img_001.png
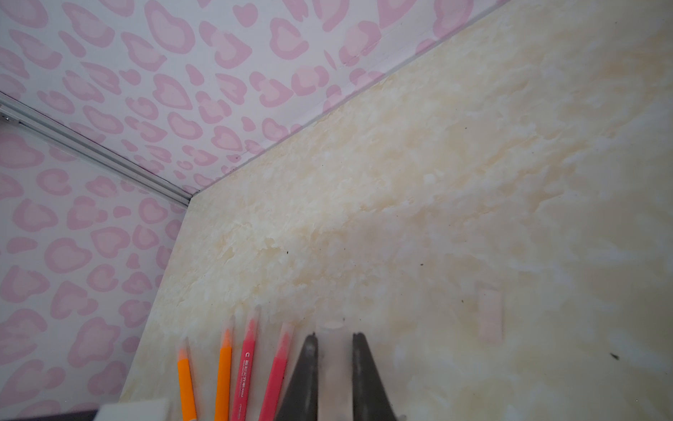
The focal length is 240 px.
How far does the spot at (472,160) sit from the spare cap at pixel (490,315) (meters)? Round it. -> Roughly 0.15 m.
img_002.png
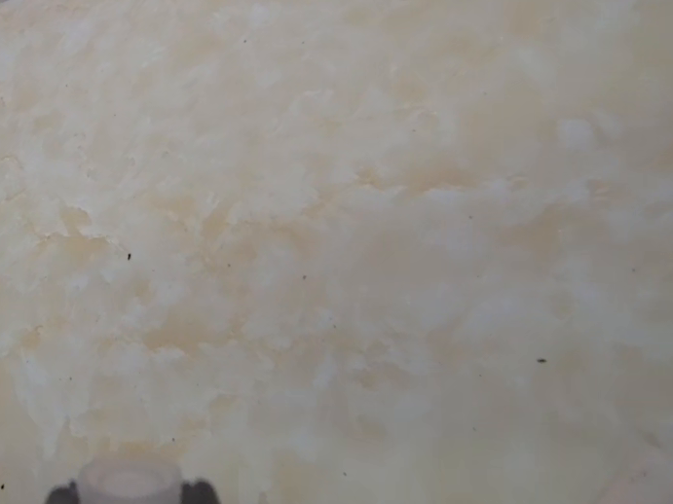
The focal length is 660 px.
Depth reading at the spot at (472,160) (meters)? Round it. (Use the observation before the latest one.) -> 0.26 m, roughly.
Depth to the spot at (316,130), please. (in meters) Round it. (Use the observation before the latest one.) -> 0.46 m.
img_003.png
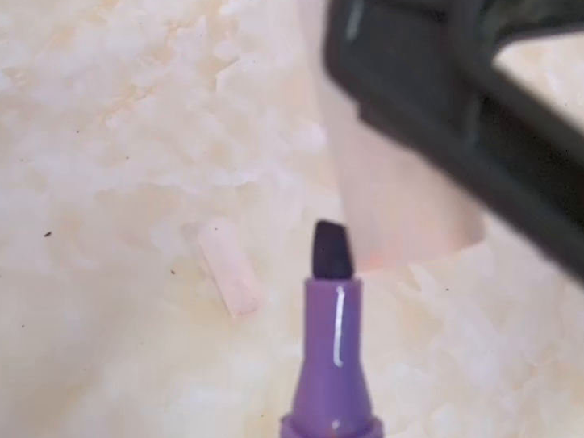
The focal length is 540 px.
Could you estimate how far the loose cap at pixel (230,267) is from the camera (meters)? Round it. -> Depth: 0.22 m.
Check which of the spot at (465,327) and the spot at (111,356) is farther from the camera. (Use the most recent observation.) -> The spot at (465,327).
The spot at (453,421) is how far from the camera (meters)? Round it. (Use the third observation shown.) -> Depth: 0.22 m.
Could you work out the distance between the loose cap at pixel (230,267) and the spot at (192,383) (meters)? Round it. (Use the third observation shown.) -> About 0.05 m apart.
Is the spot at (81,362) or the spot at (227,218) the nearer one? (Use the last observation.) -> The spot at (81,362), by the look of it.
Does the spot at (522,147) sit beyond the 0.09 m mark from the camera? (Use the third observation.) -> no
